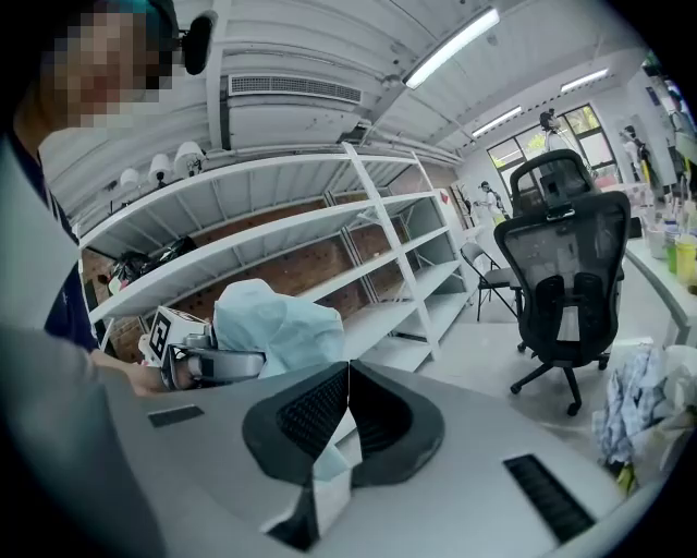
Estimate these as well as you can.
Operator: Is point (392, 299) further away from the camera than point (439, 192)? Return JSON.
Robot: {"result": false}
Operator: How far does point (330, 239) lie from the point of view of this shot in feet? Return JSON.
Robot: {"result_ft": 5.4}
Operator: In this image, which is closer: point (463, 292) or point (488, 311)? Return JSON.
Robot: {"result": "point (488, 311)"}
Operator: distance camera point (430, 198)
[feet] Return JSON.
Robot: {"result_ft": 5.7}
